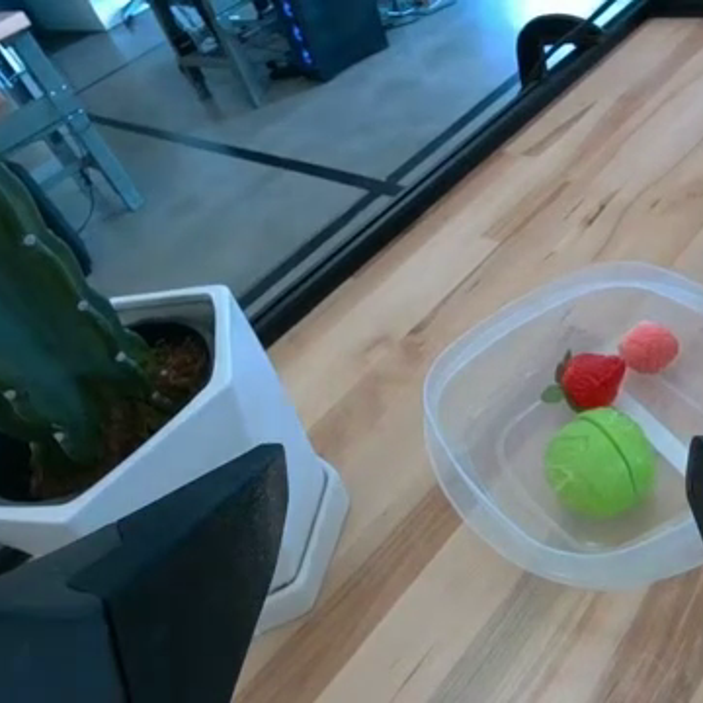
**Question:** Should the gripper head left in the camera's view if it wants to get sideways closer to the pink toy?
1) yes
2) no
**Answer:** 2)

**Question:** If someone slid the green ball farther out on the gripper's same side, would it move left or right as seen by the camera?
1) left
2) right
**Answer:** 2)

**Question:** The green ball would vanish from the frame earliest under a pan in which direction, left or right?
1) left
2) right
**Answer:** 1)

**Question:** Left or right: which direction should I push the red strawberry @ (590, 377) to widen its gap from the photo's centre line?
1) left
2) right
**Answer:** 2)

